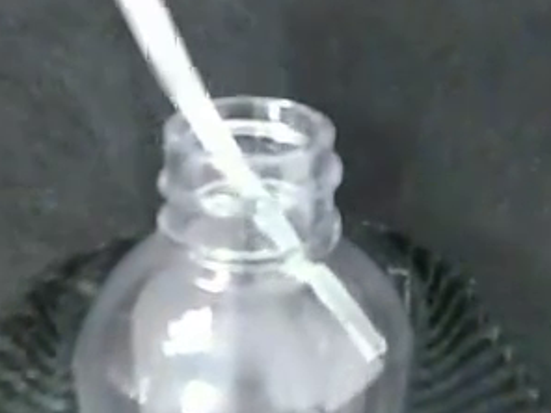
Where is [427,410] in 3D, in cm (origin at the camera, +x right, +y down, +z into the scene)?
(1.7, 2.3, 9.7)

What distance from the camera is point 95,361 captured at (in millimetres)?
105

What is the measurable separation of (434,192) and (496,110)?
1.5 centimetres

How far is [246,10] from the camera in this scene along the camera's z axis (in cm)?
11.1

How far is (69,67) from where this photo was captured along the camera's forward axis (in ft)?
0.372

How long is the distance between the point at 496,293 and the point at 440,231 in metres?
0.015

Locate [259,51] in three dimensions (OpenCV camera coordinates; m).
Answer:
(-0.002, -0.021, 0.114)

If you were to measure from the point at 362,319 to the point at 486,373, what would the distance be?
0.017 metres

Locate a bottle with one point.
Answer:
(241, 324)

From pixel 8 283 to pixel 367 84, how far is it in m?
0.061

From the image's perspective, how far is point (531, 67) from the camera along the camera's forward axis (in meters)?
0.115

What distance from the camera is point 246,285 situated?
0.344 ft

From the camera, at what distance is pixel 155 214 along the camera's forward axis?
12.4 centimetres

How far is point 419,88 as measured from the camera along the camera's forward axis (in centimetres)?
11.6

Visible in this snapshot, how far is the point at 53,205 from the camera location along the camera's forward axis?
0.123 meters
